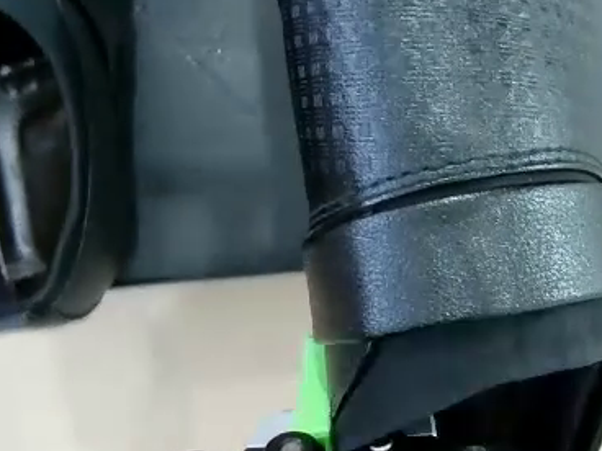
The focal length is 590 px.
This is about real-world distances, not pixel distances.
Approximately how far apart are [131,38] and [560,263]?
0.715ft

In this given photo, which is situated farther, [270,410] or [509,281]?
[270,410]

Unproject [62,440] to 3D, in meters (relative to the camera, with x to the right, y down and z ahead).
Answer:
(-0.148, 0.132, 0.331)

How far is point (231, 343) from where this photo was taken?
33.6cm

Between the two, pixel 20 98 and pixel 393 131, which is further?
pixel 20 98

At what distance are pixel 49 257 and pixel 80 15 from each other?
0.101 meters

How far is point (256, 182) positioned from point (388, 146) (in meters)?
0.174

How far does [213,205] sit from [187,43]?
0.243ft

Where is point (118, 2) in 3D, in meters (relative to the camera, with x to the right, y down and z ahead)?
(-0.071, -0.084, 0.209)

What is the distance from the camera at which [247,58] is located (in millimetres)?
257

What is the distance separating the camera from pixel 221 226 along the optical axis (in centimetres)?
26.9

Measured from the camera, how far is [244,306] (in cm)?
33.7

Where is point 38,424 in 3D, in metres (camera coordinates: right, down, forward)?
(-0.164, 0.123, 0.331)

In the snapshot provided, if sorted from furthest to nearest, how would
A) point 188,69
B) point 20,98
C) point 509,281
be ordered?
point 188,69
point 20,98
point 509,281

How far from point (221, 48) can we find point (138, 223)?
88 millimetres

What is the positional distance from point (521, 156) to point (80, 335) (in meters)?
0.305

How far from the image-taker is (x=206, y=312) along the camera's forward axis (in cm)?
33.6

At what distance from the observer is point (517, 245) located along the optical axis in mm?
88

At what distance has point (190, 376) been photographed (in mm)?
334

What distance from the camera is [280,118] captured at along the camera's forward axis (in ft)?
0.861

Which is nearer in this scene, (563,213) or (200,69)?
(563,213)

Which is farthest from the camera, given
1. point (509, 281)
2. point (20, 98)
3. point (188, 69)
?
point (188, 69)

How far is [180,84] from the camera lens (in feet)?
0.844
